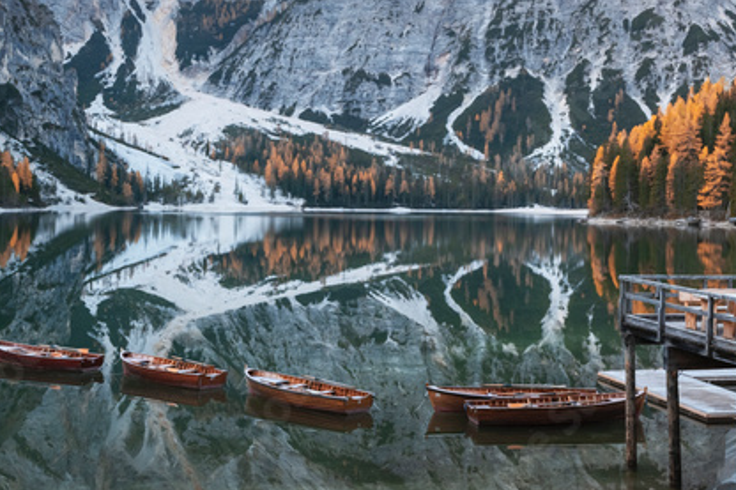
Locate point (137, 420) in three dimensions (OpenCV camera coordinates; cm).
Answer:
(-856, 642, 4012)

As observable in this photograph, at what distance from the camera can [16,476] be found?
32677 millimetres

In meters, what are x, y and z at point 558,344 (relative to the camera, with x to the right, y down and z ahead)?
(10.46, 5.34, 57.62)

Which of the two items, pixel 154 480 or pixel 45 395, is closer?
pixel 154 480

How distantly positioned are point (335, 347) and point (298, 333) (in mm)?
6002

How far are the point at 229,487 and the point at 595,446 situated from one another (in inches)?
493

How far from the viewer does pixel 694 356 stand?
30.7 m

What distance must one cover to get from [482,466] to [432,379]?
15258 millimetres

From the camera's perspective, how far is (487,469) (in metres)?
33.0

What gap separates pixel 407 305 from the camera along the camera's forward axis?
76.8 m

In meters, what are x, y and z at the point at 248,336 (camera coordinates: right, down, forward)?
(-6.92, 5.25, 62.11)

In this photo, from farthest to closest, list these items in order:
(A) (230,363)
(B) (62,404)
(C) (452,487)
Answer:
(A) (230,363)
(B) (62,404)
(C) (452,487)

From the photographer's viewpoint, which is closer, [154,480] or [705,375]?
[154,480]

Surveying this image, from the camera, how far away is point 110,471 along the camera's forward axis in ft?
108

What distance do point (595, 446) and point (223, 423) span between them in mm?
13472

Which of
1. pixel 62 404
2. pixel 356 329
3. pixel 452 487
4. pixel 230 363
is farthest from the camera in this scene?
pixel 356 329

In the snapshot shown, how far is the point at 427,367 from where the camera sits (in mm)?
51796

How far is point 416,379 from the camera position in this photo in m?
48.7

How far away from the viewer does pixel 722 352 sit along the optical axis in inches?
1092

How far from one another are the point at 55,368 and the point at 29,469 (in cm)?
1536

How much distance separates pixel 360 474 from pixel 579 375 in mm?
18652

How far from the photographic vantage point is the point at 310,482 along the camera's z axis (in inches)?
1252
